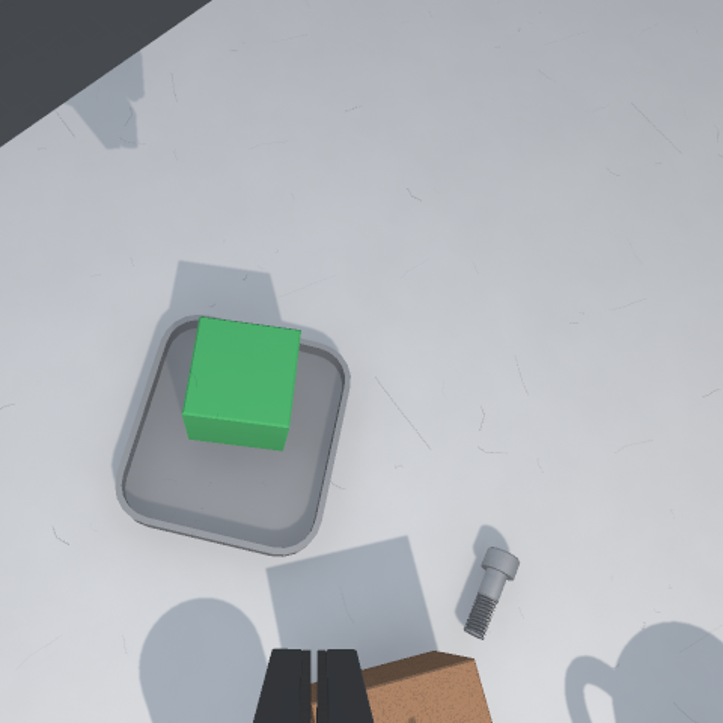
<question>What offset, measured in the gripper's frame, separates the fingertips from the block located at 241,383?
A: left 0.038 m, then down 0.029 m, then forward 0.228 m
B: right 0.038 m, then down 0.029 m, then forward 0.228 m
C: right 0.038 m, then up 0.029 m, then forward 0.228 m
D: left 0.038 m, then up 0.029 m, then forward 0.228 m</question>
<answer>D</answer>
<question>Would you need to slide right to line up with the tray located at 232,476?
A: No
B: Yes</question>
<answer>A</answer>
<question>Okay so which is closer to the fingers, the spot at 363,314 or the bolt located at 490,589?
A: the spot at 363,314
B: the bolt located at 490,589</question>
<answer>B</answer>
<question>How far is it from the fingertips to the spot at 698,710?
A: 0.221 m
B: 0.139 m
C: 0.351 m</question>
<answer>C</answer>
<question>What distance along the pointing axis separates the jaws from the tray located at 232,476?
A: 0.131 m
B: 0.261 m</question>
<answer>B</answer>
